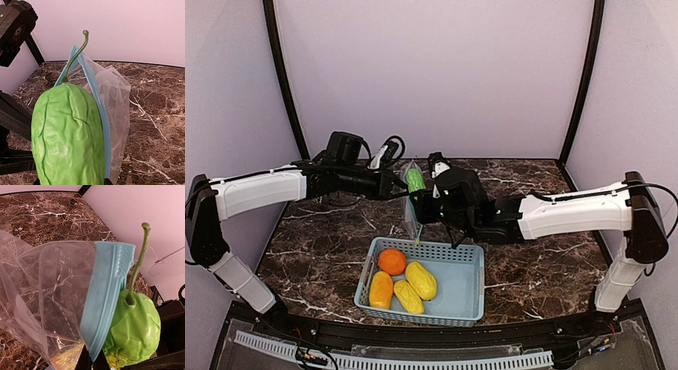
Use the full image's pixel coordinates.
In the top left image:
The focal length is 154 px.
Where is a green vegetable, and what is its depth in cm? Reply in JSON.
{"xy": [67, 152], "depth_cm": 6.9}
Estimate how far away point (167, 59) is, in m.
0.449
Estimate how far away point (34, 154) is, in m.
0.075
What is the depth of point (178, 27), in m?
0.348
